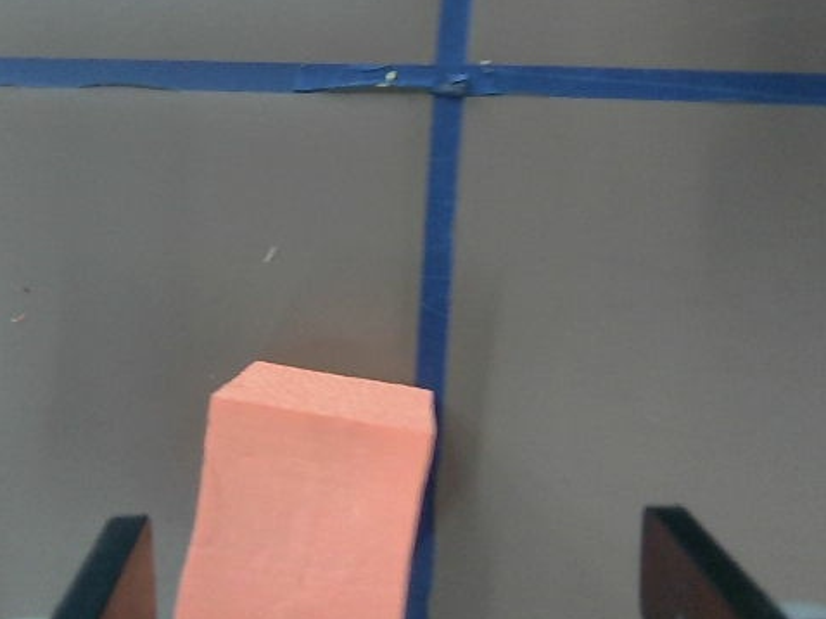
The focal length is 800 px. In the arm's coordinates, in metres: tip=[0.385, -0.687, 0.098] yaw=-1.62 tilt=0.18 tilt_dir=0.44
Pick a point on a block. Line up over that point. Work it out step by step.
Block: at (394, 561)
Spot straight below the gripper: (395, 480)
Gap right in the image ≈ -0.001 m
Gap up in the image ≈ -0.021 m
Image right, in the arm's axes = (cos(yaw), sin(yaw)) = (cos(-1.62), sin(-1.62)) = (-0.049, -0.999)
Image up, in the arm's axes = (-sin(yaw), cos(yaw)) = (0.999, -0.049)
Move = gap right × image right + gap up × image up = -0.001 × (-0.049, -0.999) + (-0.021) × (0.999, -0.049) = (-0.021, 0.002) m
Goal = tip + move = (0.385, -0.687) + (-0.021, 0.002) = (0.364, -0.685) m
Distance to move = √((-0.021)² + 0.002²) = 0.021 m
Lined up before moving (within 0.02 m)? 0.021 ≥ 0.02, so no
